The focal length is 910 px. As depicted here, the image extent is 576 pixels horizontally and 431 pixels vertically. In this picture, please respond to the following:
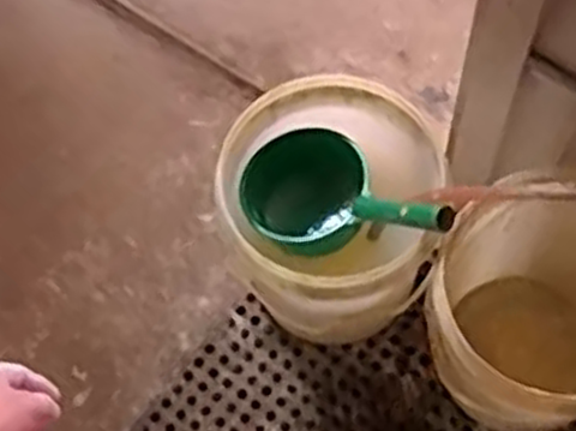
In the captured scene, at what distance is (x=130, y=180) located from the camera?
1.766 meters

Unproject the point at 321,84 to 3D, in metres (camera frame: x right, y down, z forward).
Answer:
(0.047, -0.183, 1.278)

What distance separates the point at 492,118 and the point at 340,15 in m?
0.848

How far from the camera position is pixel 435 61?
188.2 cm

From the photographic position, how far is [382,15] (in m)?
1.933

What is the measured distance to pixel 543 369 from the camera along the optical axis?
137.2 centimetres

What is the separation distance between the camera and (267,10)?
5.680 feet

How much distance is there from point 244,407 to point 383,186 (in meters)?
0.421

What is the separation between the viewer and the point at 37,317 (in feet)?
4.942

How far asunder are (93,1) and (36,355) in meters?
0.762

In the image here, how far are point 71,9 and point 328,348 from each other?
0.915 meters

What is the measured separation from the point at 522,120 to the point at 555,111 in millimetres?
57

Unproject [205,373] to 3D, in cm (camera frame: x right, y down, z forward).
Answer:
(-13.2, 25.6, 146.4)

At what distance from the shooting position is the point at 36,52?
188.9cm

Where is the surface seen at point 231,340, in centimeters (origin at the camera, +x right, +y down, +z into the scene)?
(-9.2, 20.4, 148.2)

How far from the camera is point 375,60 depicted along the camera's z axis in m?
1.877

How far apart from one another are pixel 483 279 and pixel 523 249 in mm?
80

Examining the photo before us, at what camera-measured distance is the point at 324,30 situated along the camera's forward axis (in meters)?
1.947
